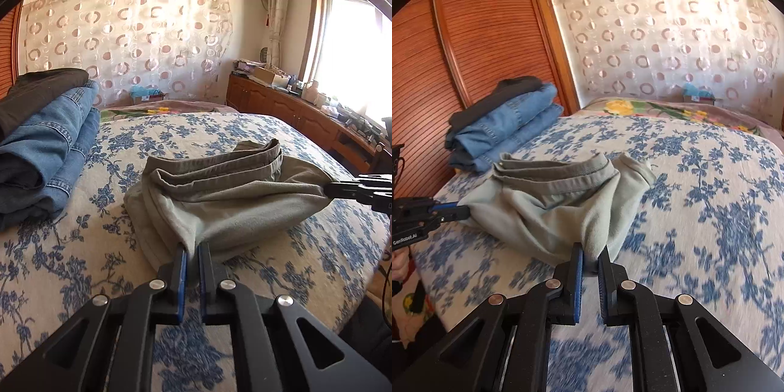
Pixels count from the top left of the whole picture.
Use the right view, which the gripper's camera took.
How far is the point at (641, 229) from where the picture was taken? Tell me briefly.
Roughly 0.171 m.
Which of the point at (537, 68) and the point at (458, 83) is at the front, depth-wise? Tell me briefly.
Going with the point at (458, 83).
What's the front-to-back distance from the point at (599, 244) to the point at (546, 57), relative to the camera? Tell me briefly.
It's 0.891 m farther away.
Estimate the camera's range to the point at (643, 66). Tell me briefly.
1.538 m.
Q: distance between the point at (458, 83) and the point at (546, 57)? Tell me briefly.
They're about 0.669 m apart.
Report the depth value at the point at (610, 53). Tell me briefly.
Estimated at 1.592 m.
Tell me the distance between the point at (643, 66) and the point at (537, 68). Tell me briefly.
Looks like 1.194 m.
